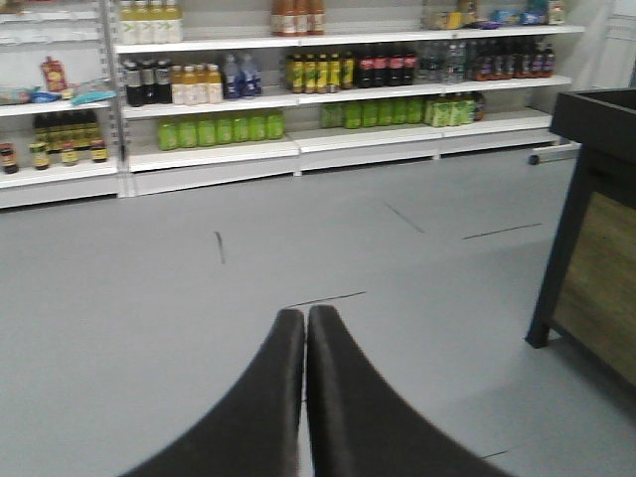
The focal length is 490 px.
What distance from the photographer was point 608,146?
1.092 m

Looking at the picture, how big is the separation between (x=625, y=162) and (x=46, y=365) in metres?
1.593

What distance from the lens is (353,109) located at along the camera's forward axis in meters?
3.011

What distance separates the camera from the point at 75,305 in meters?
1.703

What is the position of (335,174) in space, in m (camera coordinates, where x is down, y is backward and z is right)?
(-0.256, -2.831, 0.175)

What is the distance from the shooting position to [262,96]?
8.970 feet

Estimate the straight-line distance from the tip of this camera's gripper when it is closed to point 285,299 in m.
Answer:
1.622

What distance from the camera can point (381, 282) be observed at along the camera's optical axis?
71.50 inches

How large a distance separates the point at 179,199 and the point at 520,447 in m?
1.879

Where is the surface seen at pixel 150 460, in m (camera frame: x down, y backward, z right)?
(0.029, -0.060, -0.019)

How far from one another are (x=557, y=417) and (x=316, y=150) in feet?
6.078

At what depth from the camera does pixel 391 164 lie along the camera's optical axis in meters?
2.968

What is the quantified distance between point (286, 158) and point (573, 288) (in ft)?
5.648

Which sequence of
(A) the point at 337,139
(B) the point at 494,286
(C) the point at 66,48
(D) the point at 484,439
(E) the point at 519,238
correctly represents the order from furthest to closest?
(A) the point at 337,139
(C) the point at 66,48
(E) the point at 519,238
(B) the point at 494,286
(D) the point at 484,439

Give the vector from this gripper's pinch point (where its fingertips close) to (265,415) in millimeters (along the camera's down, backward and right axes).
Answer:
(-1, 48, -6)

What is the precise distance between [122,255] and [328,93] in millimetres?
1455

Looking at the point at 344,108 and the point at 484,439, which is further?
the point at 344,108

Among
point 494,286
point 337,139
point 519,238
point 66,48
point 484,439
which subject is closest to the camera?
point 484,439

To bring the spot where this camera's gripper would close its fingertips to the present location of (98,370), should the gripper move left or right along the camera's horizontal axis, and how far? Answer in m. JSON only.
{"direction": "left", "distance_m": 0.590}

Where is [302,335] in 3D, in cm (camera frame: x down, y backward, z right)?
(2.4, -10.0, 0.0)

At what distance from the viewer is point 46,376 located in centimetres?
139.9

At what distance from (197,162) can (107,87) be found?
0.593 m

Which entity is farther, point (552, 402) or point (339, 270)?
point (339, 270)

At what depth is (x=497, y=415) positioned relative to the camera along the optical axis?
1.262m

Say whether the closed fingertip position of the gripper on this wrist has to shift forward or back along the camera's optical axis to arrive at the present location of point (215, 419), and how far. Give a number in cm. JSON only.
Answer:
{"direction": "back", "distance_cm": 4.8}

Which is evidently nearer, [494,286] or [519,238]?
[494,286]

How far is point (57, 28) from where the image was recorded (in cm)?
238.8
